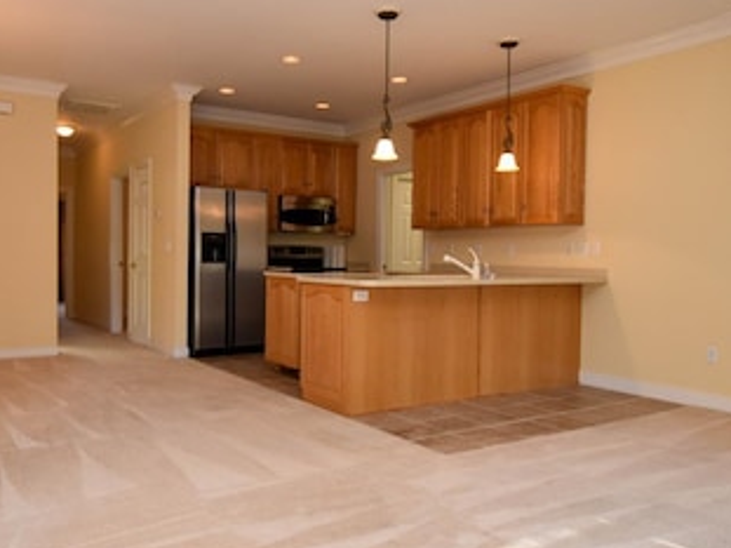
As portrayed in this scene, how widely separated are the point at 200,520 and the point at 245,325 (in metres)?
4.67

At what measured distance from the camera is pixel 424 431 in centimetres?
409

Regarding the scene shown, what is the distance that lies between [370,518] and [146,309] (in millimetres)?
5444

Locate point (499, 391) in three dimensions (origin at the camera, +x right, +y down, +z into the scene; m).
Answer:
(1.02, 0.91, 5.25)

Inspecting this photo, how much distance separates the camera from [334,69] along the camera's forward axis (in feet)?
19.4

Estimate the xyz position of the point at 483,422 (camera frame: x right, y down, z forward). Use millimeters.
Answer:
(743, 952, 4351)

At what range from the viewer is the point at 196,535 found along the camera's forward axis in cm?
253

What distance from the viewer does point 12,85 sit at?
6.25 m

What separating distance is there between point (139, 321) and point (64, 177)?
12.9 ft

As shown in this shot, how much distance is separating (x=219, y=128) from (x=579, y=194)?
3.94 meters

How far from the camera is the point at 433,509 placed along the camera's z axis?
112 inches

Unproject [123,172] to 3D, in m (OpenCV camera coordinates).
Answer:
(-3.01, -1.25, 8.14)

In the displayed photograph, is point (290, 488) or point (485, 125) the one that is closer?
point (290, 488)

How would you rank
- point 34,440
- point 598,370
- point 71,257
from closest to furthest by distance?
point 34,440
point 598,370
point 71,257

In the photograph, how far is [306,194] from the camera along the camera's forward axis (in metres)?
8.03

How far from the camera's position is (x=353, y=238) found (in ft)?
27.9

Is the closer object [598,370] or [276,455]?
[276,455]

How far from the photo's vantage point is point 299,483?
3122mm

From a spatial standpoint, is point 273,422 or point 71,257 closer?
point 273,422

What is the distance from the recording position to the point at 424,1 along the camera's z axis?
4.35m

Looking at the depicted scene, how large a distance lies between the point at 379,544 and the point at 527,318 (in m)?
3.26

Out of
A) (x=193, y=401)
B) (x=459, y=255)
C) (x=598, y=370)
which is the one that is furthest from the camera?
(x=459, y=255)

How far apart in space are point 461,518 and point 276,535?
76cm
